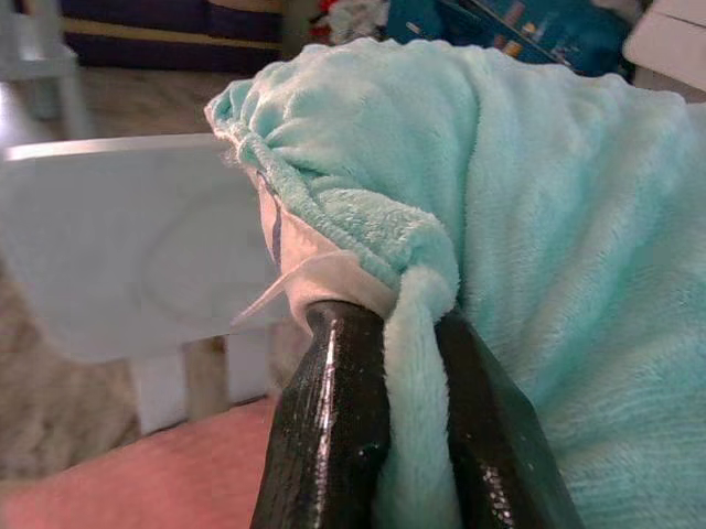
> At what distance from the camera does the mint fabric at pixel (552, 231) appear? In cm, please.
The mint fabric at pixel (552, 231) sits about 10.2 cm away.
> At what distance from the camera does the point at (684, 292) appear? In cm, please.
The point at (684, 292) sits about 8.5 cm away.
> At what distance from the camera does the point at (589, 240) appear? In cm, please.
The point at (589, 240) sits about 10.0 cm away.
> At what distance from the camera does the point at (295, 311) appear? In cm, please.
The point at (295, 311) sits about 9.0 cm away.
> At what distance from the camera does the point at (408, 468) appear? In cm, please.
The point at (408, 468) sits about 5.7 cm away.
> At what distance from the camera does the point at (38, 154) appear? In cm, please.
The point at (38, 154) sits about 30.6 cm away.
